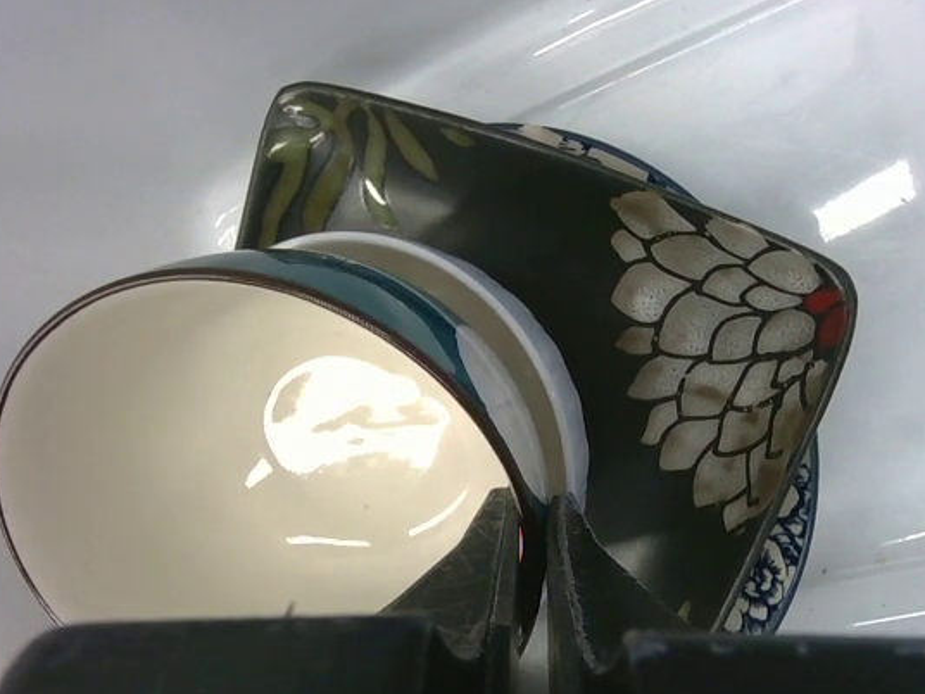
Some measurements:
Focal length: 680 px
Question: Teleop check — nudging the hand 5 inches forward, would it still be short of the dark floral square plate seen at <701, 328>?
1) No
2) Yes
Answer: 1

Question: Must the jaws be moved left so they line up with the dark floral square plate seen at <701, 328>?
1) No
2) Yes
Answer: 1

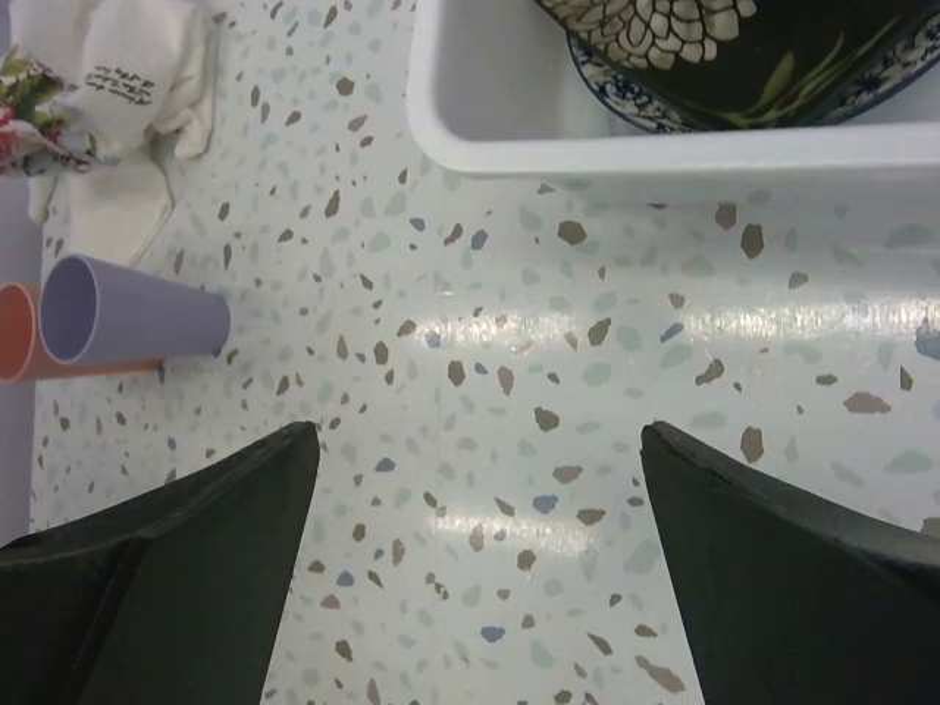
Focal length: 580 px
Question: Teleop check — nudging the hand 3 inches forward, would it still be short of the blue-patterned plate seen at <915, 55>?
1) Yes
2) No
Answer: 1

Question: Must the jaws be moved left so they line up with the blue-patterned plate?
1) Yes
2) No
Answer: 2

